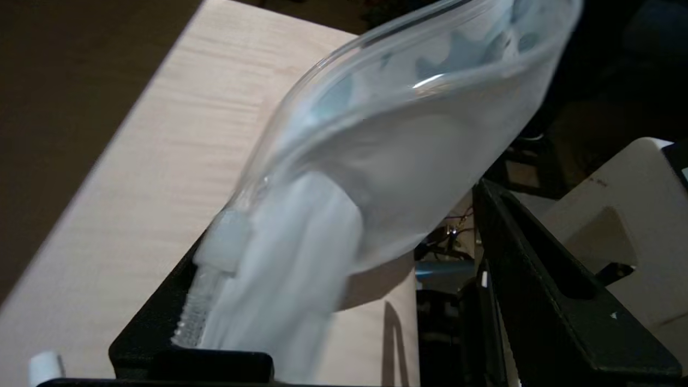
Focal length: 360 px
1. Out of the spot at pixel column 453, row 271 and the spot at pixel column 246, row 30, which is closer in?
spot at pixel column 246, row 30
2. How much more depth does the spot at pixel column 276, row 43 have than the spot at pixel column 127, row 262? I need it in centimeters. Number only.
14.8
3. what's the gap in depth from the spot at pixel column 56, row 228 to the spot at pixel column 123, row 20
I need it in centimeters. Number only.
11.2
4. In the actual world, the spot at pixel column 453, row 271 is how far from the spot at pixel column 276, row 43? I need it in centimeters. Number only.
67.6
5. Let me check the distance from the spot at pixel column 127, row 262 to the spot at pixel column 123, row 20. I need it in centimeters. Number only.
22.3
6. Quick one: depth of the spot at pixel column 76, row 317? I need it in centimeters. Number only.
16.5
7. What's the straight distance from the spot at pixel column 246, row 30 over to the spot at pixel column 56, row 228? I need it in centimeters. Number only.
23.3
